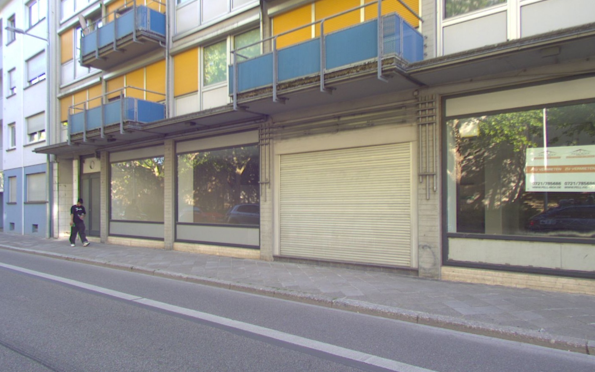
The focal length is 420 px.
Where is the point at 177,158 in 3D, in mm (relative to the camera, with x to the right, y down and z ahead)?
(-3742, -834, 12847)

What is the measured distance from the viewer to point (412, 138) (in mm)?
8541

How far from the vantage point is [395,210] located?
8691 mm

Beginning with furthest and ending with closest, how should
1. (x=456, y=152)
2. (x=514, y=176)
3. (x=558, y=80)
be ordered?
(x=514, y=176) → (x=456, y=152) → (x=558, y=80)

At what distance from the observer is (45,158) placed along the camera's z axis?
59.5 ft

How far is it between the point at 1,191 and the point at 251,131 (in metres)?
18.6

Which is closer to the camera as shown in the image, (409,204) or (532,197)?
(409,204)

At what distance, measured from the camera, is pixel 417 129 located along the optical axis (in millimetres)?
8474

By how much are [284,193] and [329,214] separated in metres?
1.33

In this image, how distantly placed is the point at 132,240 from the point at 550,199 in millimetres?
17460

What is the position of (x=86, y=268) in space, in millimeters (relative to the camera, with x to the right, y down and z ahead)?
(-5441, 2078, 10308)

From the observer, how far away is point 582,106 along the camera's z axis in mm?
7423

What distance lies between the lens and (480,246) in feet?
25.6

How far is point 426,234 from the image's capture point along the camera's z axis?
8.24 meters

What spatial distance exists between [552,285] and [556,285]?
52 mm

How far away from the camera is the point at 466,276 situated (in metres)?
7.84

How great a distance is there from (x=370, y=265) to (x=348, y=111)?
126 inches

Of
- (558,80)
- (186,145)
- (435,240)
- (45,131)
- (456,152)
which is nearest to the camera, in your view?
(558,80)

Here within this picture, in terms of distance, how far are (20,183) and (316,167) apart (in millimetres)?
17572

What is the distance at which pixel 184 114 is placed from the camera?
12653 millimetres

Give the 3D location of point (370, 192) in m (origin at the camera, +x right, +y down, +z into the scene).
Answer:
(1.50, 0.14, 9.00)

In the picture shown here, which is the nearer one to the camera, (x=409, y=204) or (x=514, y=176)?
(x=409, y=204)

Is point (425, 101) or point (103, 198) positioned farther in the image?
point (103, 198)
